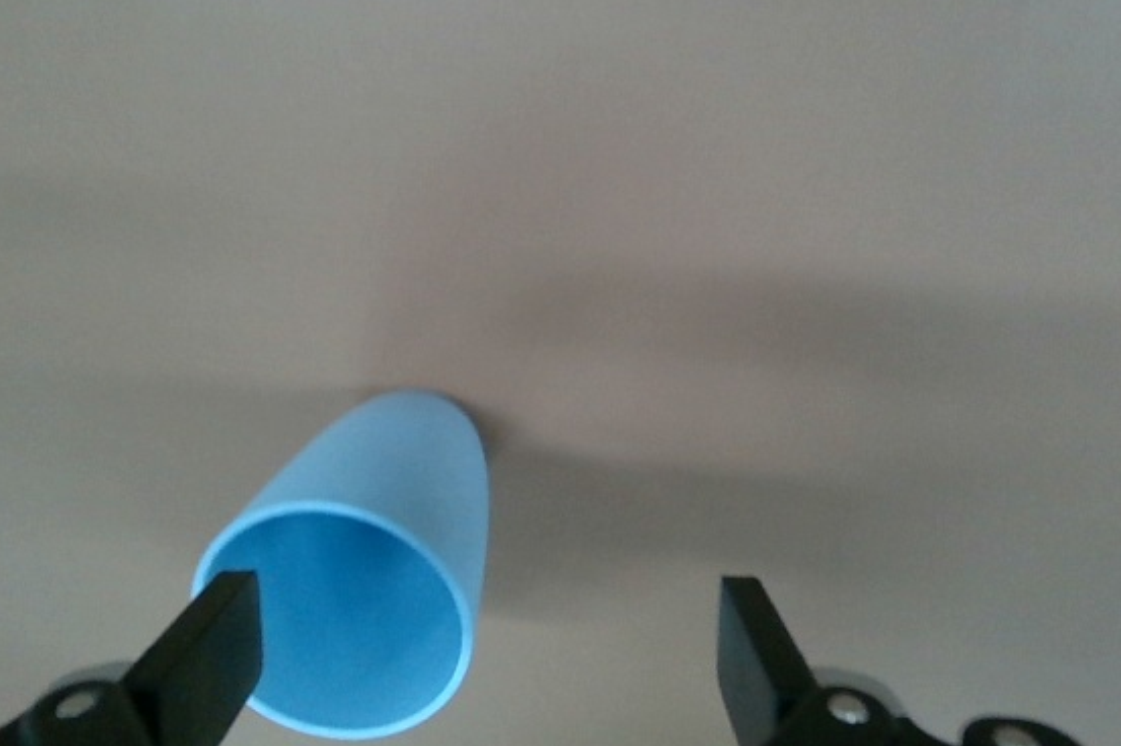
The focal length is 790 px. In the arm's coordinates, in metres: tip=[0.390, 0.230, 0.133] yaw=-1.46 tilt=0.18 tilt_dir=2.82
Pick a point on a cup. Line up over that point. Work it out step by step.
Cup: pixel (351, 631)
Going straight down, the gripper lands at: (542, 370)
Offset right in the image ≈ -0.056 m
Offset up in the image ≈ -0.063 m
Image right, in the arm's axes = (cos(yaw), sin(yaw)) = (cos(-1.46), sin(-1.46)) = (0.111, -0.994)
Image up, in the arm's axes = (-sin(yaw), cos(yaw)) = (0.994, 0.111)
Move = offset right × image right + offset up × image up = -0.056 × (0.111, -0.994) + (-0.063) × (0.994, 0.111) = (-0.069, 0.049) m
Target = tip + move = (0.390, 0.230) + (-0.069, 0.049) = (0.321, 0.279) m
Length of the move = √((-0.069)² + 0.049²) = 0.085 m
Lined up to begin with (within 0.02 m)? 0.085 ≥ 0.02, so no
